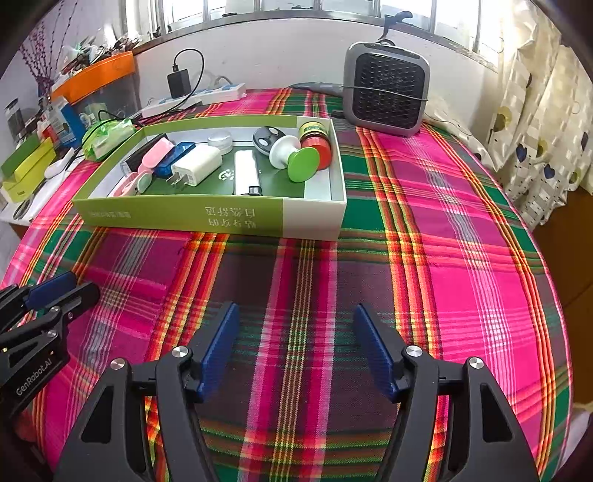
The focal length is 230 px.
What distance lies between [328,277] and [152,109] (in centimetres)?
54.7

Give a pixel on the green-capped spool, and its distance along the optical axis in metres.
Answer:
(297, 158), 0.172 metres

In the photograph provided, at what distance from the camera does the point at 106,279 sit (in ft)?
0.440

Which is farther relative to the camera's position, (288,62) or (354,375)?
(288,62)

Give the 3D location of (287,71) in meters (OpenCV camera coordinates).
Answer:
(-0.018, -0.429, 0.428)

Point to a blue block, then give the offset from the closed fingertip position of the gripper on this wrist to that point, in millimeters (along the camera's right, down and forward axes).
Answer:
[176,152], offset (-125, -137, 71)

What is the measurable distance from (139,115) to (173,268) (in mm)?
589

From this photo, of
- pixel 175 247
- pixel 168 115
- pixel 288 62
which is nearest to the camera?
pixel 175 247

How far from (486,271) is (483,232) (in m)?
0.050

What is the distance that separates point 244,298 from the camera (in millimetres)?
130

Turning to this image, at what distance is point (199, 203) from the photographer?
0.132m

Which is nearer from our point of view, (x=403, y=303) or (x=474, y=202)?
(x=403, y=303)

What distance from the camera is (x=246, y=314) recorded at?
12.4 cm

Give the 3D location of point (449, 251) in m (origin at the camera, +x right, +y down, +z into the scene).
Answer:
(0.120, 0.002, 0.149)

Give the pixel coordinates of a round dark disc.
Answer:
(269,139)

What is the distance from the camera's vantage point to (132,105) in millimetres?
454

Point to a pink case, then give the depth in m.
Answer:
[158, 154], 0.186 m

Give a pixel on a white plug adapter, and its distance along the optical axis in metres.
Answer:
(196, 169), 0.178 metres

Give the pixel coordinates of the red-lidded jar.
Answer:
[315,143]

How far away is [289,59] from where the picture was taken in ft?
1.322

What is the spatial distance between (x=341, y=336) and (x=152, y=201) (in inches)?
5.76

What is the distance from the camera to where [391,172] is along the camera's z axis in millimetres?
211

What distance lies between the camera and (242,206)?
0.133 metres
